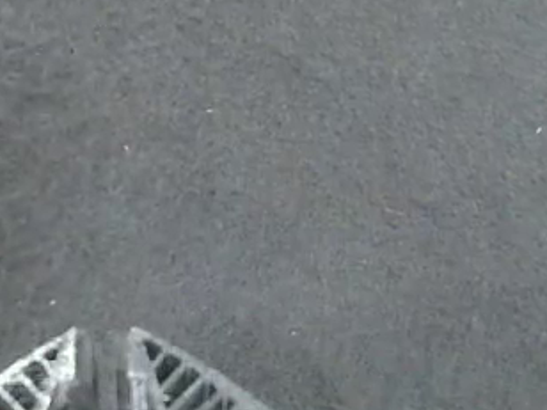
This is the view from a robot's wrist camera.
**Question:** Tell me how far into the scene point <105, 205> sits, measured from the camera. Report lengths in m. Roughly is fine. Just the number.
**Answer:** 0.18

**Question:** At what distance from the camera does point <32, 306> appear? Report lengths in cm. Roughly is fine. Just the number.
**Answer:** 17

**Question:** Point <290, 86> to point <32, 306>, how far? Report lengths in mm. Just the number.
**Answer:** 88

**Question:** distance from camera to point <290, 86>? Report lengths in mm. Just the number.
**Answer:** 213

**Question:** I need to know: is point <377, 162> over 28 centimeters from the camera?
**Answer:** No.

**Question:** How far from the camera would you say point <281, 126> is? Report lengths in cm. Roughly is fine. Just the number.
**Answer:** 21

